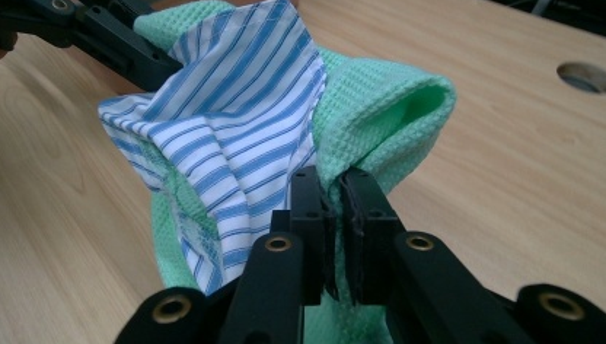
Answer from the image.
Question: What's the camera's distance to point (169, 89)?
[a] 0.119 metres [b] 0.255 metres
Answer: [a] 0.119 metres

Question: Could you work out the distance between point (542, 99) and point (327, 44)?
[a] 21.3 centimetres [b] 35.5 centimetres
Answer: [a] 21.3 centimetres

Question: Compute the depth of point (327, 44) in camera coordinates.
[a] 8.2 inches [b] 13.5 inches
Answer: [b] 13.5 inches

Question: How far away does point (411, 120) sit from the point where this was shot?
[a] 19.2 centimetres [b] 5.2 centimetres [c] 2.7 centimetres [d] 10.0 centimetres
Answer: [d] 10.0 centimetres

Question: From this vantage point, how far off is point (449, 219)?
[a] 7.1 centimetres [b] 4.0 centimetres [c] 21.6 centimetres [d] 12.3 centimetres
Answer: [c] 21.6 centimetres

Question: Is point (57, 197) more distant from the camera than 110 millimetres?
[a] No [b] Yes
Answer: [b] Yes

